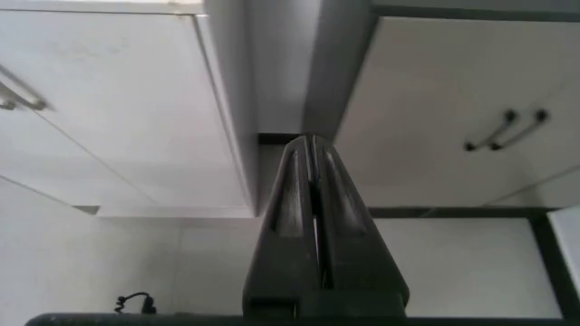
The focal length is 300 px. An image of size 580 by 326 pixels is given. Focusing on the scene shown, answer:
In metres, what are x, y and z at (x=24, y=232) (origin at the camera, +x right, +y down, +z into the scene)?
(-0.922, 0.249, 1.031)

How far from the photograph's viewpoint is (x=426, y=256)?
107.4 cm

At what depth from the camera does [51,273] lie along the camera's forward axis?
99.2 centimetres

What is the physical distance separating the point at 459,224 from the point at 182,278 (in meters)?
1.030

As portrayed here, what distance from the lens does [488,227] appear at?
3.668 feet

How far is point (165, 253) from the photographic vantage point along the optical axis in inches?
40.41

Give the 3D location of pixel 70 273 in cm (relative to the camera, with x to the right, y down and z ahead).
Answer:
(-73.7, 38.2, 99.5)

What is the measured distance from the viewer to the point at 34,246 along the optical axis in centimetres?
101.7

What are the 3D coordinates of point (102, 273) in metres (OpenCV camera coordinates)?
(-0.629, 0.384, 1.000)

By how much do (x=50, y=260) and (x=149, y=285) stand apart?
0.353 m

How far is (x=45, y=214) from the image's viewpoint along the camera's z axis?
3.460 feet

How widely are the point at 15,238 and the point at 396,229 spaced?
135.5 centimetres

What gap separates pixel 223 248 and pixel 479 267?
935 mm

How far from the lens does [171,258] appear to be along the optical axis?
1.022 meters

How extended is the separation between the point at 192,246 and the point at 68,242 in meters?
0.432

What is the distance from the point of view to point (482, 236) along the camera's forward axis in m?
1.107

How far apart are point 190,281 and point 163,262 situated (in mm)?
117

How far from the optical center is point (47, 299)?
3.167 feet
